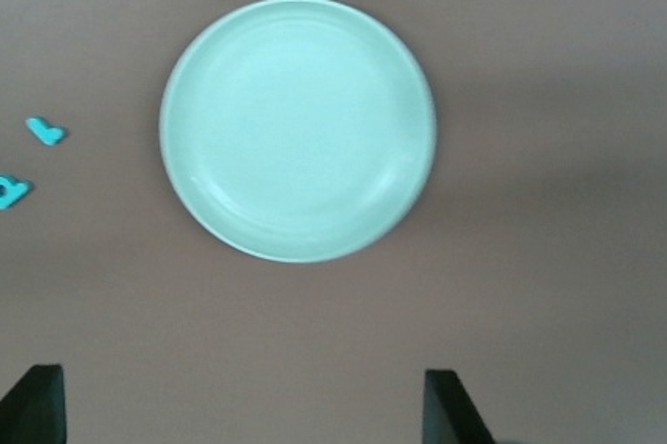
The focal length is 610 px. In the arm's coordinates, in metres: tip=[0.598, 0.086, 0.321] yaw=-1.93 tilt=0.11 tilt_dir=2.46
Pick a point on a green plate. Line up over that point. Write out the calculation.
Green plate: at (299, 128)
Spot straight below the gripper: (286, 146)
Gap right in the picture ≈ 0.010 m
Gap up in the picture ≈ 0.014 m
Picture right, in the arm's axes = (cos(yaw), sin(yaw)) = (cos(-1.93), sin(-1.93)) = (-0.352, -0.936)
Picture up, in the arm's axes = (-sin(yaw), cos(yaw)) = (0.936, -0.352)
Move = gap right × picture right + gap up × picture up = 0.010 × (-0.352, -0.936) + 0.014 × (0.936, -0.352) = (0.010, -0.014) m
New position = tip + move = (0.598, 0.086) + (0.010, -0.014) = (0.608, 0.072) m
Distance to move = √(0.010² + (-0.014)²) = 0.017 m
Lined up to begin with (within 0.02 m)? 0.017 < 0.02, so yes
